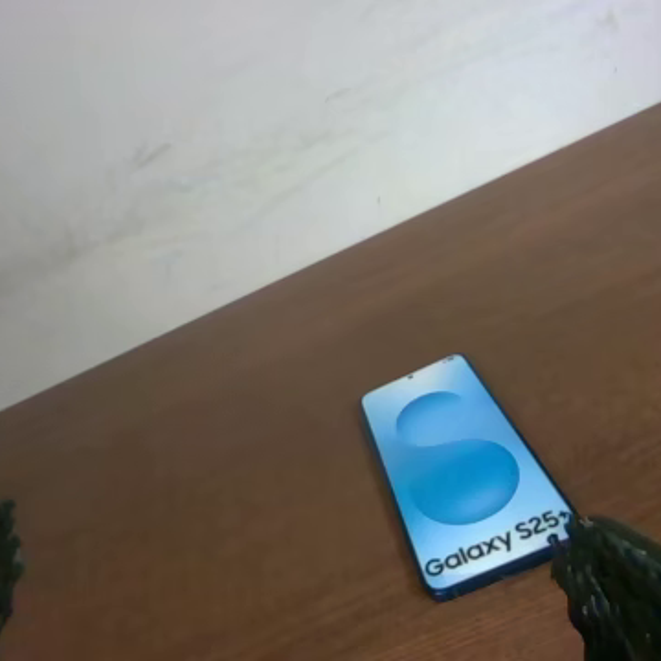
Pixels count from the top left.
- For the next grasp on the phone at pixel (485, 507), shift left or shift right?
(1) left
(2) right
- 2
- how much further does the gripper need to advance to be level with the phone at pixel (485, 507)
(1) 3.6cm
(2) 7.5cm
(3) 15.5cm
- 3
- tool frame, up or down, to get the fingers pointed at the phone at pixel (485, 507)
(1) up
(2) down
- 2
